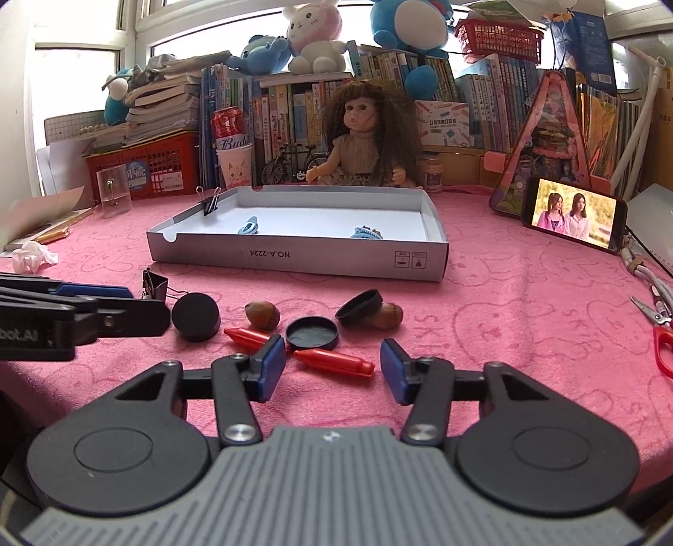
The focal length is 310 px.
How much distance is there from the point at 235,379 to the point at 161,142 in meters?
0.730

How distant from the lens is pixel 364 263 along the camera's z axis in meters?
0.260

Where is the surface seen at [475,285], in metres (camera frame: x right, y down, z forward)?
(0.122, 0.015, 0.251)

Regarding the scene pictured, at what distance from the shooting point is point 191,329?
0.608 feet

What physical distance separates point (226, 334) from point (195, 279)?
0.104 m

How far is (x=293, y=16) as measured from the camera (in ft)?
1.983

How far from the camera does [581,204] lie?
335 mm

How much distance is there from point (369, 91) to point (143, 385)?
543 millimetres

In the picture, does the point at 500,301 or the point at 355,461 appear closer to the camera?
the point at 355,461

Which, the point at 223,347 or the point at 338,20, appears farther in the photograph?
the point at 338,20

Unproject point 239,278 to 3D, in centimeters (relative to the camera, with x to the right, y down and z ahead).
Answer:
(-8.3, 0.9, 27.0)

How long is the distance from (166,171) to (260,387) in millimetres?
730

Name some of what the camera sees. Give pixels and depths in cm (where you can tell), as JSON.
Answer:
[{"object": "phone", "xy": [574, 219], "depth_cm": 34.4}, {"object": "black cap", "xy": [312, 334], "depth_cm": 19.7}, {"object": "nut", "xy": [263, 315], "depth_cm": 19.9}, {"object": "tilted cap", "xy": [360, 309], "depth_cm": 19.6}, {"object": "white box", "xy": [295, 256], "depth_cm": 26.9}, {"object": "crumpled tissue", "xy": [32, 256]}]

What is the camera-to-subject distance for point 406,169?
0.531 meters

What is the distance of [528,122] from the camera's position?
362 mm

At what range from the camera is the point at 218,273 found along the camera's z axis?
0.924 feet

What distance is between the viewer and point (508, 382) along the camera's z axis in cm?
7.7

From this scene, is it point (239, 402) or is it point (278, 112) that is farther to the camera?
point (278, 112)
